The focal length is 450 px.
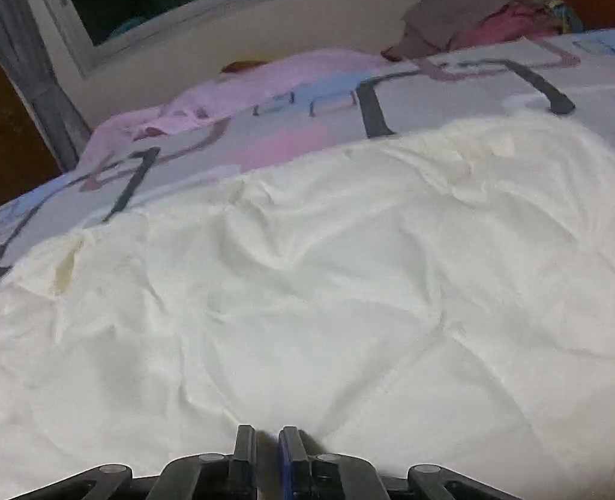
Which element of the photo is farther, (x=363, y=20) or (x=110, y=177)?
(x=363, y=20)

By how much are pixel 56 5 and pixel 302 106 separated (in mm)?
1837

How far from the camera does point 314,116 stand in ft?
1.989

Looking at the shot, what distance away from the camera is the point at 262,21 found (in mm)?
1854

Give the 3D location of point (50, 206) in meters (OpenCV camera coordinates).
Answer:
(-0.433, -0.091, 0.685)

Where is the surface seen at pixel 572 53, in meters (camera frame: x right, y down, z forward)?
(0.429, -0.340, 0.596)

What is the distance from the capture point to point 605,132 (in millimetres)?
389

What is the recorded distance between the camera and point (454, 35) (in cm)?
134.7

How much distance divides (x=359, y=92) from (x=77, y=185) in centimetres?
49.4

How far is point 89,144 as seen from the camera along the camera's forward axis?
1.325 m

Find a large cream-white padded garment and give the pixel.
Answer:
[324,287]

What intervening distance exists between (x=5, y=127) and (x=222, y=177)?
2.066 meters

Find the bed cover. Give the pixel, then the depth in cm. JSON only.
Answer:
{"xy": [204, 131], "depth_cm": 69.9}

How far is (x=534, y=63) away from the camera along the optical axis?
0.584 metres

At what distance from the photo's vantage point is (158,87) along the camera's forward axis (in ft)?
6.489

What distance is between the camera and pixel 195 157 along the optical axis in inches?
24.32

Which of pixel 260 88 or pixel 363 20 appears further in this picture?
pixel 363 20

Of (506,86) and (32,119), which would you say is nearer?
(506,86)

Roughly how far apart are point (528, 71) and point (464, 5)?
107.9 centimetres
